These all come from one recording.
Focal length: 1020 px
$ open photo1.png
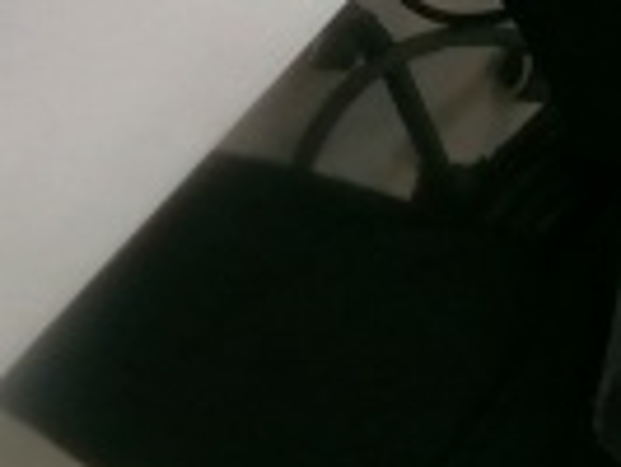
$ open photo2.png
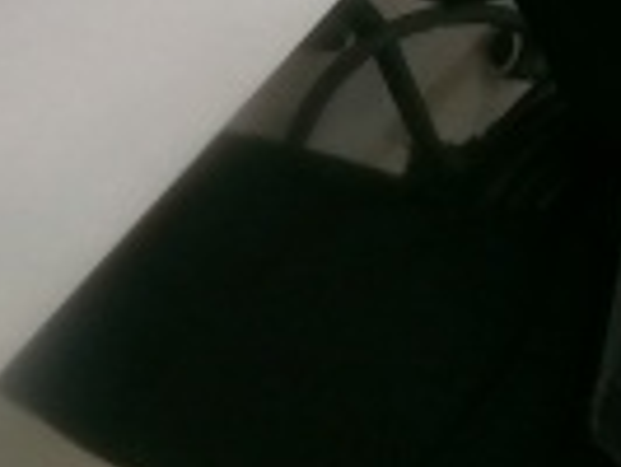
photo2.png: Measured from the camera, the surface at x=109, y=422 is 415 mm away.
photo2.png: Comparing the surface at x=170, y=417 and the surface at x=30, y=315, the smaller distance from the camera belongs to the surface at x=30, y=315.
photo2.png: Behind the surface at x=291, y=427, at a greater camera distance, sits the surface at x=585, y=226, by 73 mm.
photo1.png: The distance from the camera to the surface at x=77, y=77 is 255 mm.
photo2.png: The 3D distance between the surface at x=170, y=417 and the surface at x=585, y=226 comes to 205 mm.
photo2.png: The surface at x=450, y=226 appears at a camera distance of 455 mm.
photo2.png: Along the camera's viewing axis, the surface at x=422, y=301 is 432 mm out.
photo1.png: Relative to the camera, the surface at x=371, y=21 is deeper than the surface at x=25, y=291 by 717 mm.
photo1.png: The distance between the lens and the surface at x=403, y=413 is 427 mm.
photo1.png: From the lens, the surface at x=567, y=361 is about 450 mm away.
